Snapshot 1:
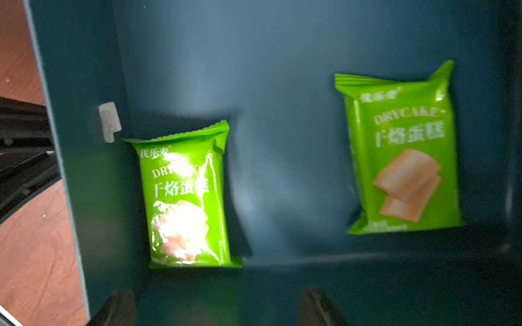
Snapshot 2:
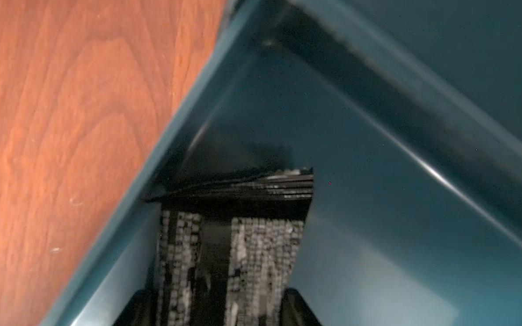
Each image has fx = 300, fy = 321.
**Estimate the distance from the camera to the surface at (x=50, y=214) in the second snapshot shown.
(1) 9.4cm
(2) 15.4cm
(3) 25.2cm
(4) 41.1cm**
1

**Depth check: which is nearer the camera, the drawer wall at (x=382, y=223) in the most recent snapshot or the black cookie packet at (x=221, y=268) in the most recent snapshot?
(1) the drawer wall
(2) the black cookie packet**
2

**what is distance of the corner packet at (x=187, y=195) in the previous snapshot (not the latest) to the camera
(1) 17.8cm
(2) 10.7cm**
1

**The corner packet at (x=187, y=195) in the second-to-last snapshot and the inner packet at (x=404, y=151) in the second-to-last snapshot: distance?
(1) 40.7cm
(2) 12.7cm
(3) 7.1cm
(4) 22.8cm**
2

